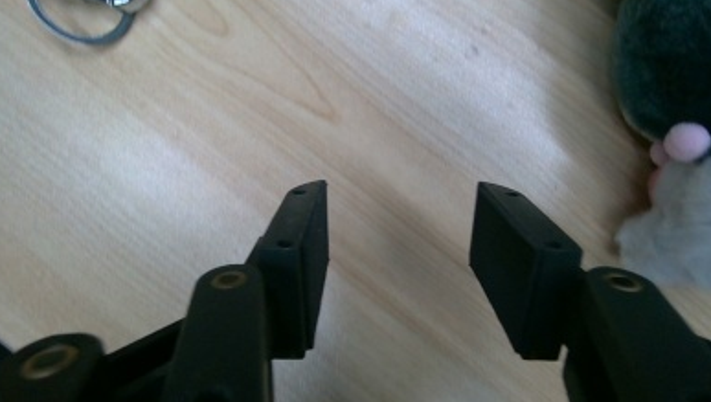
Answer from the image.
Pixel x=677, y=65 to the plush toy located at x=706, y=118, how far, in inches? 0.6in
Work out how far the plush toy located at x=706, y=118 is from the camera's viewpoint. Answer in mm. 99mm
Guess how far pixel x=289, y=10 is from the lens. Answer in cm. 14.0cm
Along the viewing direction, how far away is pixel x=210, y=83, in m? 0.141m
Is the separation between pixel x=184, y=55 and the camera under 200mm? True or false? True
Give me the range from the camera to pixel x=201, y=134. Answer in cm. 14.1cm
